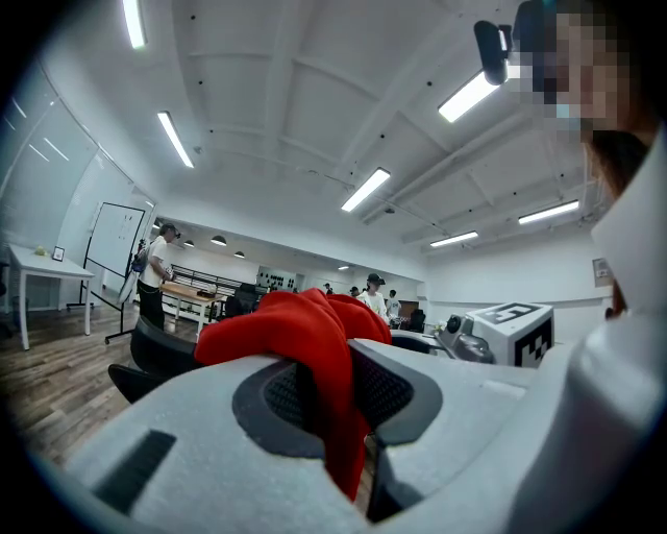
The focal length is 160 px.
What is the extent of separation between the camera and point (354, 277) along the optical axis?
593.6 centimetres

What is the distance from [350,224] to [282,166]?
2.398 m

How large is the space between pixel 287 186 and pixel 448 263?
5.760m

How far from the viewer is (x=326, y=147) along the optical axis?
261.3 centimetres

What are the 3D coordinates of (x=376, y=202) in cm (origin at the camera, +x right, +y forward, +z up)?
(113.0, 390.3, 160.4)

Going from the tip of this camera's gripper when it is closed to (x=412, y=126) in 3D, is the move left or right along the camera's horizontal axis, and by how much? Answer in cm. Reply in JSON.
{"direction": "right", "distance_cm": 121.8}

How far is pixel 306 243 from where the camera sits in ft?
13.066

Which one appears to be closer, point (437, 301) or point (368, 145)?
point (368, 145)

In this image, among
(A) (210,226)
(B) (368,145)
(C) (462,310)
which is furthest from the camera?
(C) (462,310)

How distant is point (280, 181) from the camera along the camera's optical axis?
379.7 centimetres

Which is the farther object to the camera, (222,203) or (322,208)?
(322,208)

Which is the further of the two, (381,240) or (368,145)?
(381,240)

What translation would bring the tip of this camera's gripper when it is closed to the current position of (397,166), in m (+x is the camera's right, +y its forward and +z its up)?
(1.248, 2.575, 1.975)

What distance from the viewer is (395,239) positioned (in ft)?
16.772

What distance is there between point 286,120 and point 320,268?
4333mm

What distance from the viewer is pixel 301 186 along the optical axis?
3857 millimetres

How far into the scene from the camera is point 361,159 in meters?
2.739

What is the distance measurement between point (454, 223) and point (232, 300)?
563.4 cm

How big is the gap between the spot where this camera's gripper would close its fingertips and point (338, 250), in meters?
4.193

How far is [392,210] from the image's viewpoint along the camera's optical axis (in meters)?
2.816

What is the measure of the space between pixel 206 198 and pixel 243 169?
1.170 m

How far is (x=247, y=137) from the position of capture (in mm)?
2403

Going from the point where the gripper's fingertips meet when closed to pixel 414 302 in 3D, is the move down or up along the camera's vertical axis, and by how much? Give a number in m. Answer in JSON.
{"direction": "down", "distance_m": 1.482}

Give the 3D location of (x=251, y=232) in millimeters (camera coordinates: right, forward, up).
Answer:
(-1968, 3492, 764)

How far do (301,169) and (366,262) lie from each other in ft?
10.158

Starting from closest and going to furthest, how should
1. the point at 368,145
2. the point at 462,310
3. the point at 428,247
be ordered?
the point at 368,145
the point at 462,310
the point at 428,247

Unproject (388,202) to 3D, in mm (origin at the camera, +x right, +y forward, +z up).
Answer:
(1060, 2860, 1189)
